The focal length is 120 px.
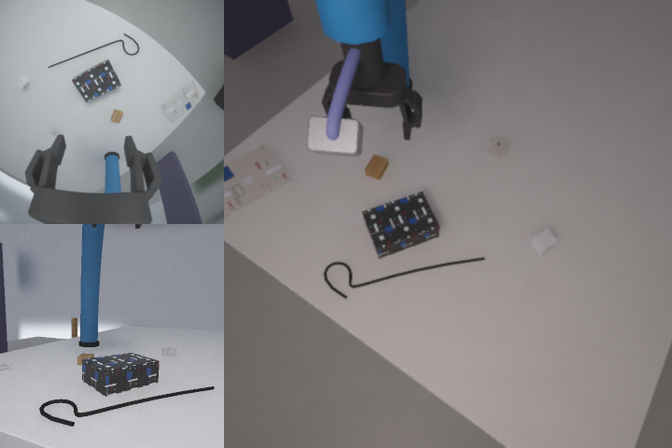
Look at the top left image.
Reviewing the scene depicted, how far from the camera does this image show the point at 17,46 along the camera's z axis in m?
0.33

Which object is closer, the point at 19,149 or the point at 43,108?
the point at 43,108

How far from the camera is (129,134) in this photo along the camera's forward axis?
59.7cm

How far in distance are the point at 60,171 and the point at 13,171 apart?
2.312 ft

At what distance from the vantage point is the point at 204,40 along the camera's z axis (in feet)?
3.13

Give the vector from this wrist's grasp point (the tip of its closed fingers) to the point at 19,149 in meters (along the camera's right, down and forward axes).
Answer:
(-0.632, 0.233, 0.502)

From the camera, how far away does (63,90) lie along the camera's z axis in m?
0.46

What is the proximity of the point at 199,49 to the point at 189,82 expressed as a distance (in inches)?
41.93

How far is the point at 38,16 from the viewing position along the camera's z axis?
0.28 m

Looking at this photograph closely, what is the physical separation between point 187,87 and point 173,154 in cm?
176.6

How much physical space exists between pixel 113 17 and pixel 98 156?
2.255 ft

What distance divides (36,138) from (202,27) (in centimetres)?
189.9

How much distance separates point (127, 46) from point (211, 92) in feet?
5.47

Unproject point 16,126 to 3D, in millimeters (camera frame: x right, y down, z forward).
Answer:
(-555, 84, 546)

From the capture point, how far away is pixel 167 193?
1464mm

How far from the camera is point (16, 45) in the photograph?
1.083 ft

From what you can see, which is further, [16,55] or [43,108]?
[43,108]

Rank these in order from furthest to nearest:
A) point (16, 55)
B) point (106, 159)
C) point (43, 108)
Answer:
point (106, 159), point (43, 108), point (16, 55)

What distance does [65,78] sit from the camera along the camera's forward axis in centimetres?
43.1

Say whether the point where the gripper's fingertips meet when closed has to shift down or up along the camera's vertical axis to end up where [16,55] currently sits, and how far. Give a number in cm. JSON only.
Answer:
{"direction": "up", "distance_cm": 28.0}

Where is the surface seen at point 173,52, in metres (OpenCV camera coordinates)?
(0.654, -0.629, 1.060)

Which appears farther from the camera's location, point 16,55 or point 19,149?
point 19,149

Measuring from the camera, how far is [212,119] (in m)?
1.59

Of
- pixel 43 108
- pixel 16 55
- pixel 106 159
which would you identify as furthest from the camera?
pixel 106 159

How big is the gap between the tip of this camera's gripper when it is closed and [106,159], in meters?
0.53

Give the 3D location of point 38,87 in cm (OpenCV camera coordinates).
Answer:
(-31.1, -10.4, 44.1)
